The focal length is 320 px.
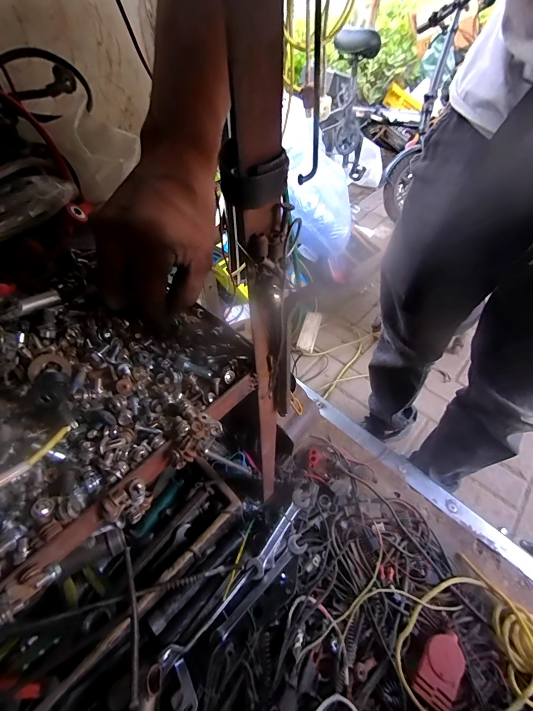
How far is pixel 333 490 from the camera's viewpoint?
1.921 feet

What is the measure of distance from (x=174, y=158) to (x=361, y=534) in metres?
0.597

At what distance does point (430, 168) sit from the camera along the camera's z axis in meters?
0.419

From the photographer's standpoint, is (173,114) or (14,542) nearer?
(14,542)

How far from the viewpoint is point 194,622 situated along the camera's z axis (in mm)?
442

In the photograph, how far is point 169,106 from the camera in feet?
0.748

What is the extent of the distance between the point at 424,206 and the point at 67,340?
0.450m

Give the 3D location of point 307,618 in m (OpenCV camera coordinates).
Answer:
(0.058, 0.373, 0.457)

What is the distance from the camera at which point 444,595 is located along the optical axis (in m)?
0.503

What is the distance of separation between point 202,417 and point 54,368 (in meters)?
0.103

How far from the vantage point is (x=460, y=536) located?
564 mm

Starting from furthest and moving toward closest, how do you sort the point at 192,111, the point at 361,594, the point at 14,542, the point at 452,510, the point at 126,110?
the point at 452,510 > the point at 361,594 > the point at 126,110 > the point at 192,111 > the point at 14,542

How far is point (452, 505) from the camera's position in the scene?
1.957ft

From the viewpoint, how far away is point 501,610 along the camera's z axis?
1.617 feet

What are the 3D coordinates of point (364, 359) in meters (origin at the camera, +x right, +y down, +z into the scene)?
(0.361, 0.016, 1.184)

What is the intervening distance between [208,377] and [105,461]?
0.082 metres

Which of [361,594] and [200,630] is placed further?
[361,594]

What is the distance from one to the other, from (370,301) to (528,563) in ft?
3.271

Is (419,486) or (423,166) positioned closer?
(423,166)

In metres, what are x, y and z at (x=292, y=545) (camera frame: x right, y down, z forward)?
(0.042, 0.301, 0.510)

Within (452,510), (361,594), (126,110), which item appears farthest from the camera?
(452,510)

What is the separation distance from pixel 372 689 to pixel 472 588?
21.5 centimetres

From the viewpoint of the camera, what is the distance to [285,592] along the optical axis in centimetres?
47.0
